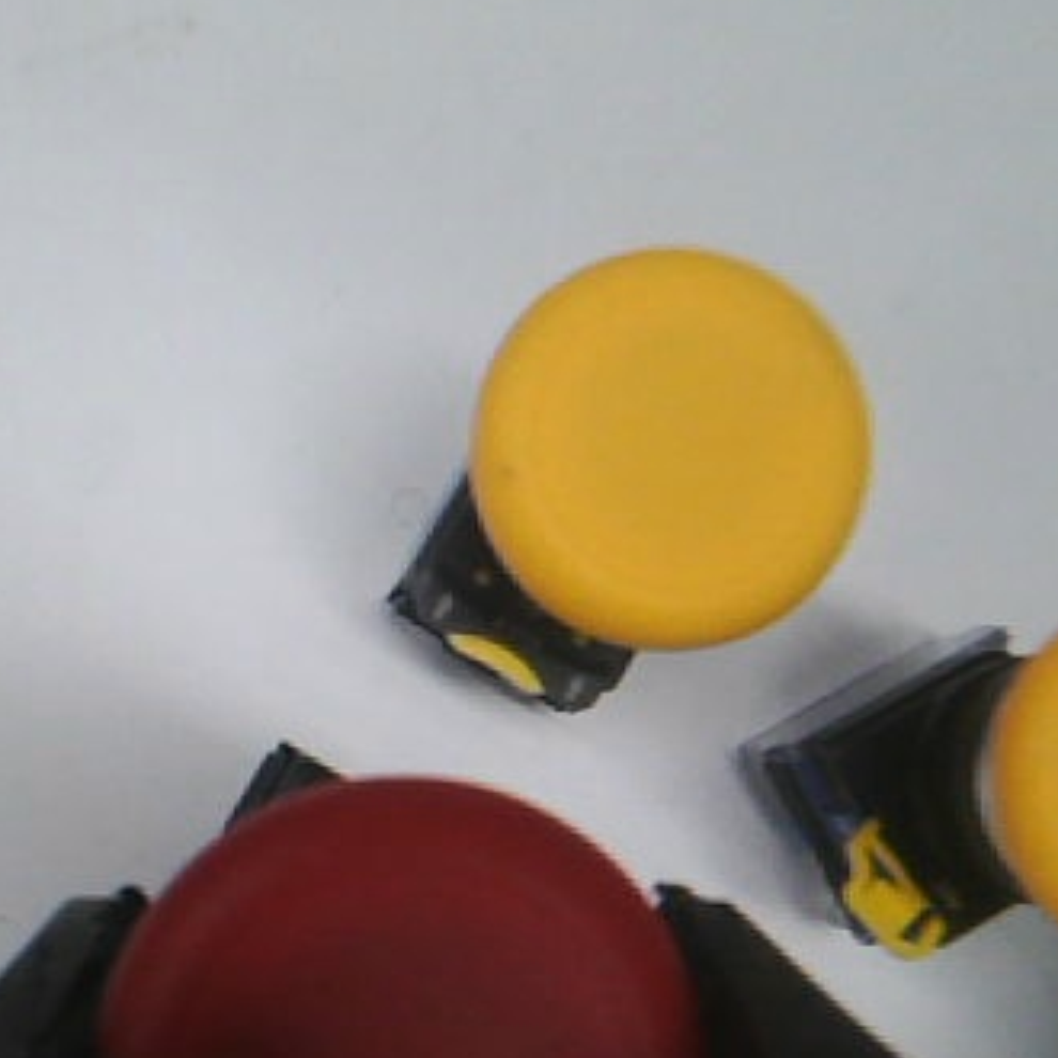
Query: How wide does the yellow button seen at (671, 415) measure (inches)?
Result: 1.5
